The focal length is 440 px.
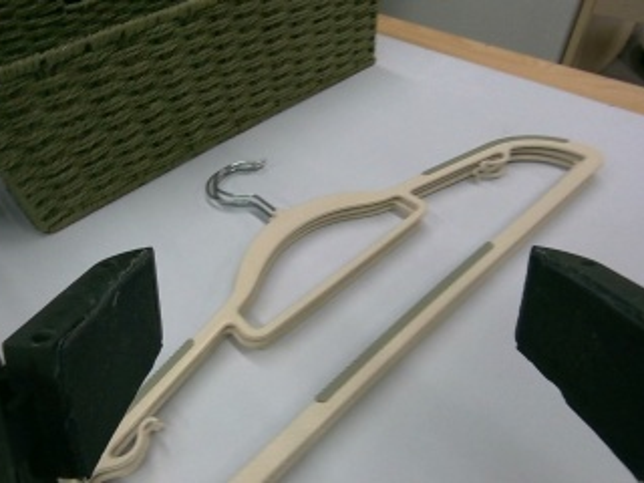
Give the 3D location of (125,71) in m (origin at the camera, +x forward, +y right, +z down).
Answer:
(0.301, -0.139, -0.120)

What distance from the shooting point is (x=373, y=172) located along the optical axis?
355mm

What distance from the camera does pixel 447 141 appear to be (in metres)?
0.38

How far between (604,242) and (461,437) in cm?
17.0

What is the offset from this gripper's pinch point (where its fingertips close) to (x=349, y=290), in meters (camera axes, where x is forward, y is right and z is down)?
(0.163, 0.014, 0.024)

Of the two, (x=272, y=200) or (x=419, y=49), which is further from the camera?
(x=419, y=49)

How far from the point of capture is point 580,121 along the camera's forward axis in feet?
1.28

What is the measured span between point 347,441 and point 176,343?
0.11m

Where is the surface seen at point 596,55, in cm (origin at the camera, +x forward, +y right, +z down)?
(149.8, 91.4, -62.1)

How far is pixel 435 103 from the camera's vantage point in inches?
16.60

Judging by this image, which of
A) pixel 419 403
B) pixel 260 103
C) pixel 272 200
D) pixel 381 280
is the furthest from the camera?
pixel 260 103

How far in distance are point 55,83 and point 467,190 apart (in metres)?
0.30

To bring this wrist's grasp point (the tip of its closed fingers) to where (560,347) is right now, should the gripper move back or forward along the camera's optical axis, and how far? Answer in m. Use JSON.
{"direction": "back", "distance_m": 0.025}

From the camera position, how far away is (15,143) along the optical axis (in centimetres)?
27.5

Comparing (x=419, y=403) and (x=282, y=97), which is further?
(x=282, y=97)

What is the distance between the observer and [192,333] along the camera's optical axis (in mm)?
259

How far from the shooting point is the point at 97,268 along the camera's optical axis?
81mm

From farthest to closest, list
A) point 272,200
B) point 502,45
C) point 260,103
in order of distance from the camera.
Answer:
point 502,45 → point 260,103 → point 272,200

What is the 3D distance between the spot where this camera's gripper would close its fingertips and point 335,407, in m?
0.13

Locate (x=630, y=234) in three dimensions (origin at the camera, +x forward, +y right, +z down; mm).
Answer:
(298, 204, -5)

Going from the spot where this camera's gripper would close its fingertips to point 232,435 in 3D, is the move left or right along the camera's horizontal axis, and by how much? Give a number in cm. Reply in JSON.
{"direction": "left", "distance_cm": 4.8}

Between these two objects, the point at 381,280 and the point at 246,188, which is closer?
the point at 381,280

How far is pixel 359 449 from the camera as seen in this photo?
21.0 centimetres

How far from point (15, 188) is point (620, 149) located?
0.46 meters

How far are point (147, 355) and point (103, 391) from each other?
0.02 meters

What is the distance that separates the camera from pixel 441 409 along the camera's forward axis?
0.22 metres

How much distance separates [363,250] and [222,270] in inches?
3.78
